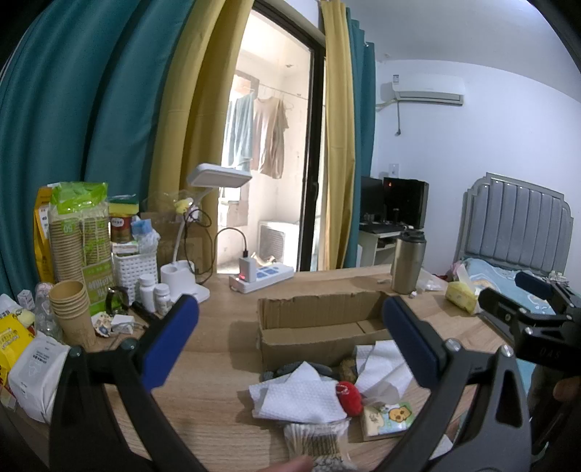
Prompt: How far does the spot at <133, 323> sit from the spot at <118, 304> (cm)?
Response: Roughly 7.9 centimeters.

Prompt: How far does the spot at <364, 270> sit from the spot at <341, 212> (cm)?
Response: Roughly 55.2 centimeters.

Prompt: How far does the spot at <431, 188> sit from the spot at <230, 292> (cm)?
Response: Roughly 218.1 centimeters.

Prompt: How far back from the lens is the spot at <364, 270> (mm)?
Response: 732 millimeters, roughly.

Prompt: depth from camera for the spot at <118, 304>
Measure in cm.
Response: I'd estimate 34.9 centimeters.

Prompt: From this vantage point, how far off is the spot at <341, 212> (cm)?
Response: 122.4 centimeters, roughly.

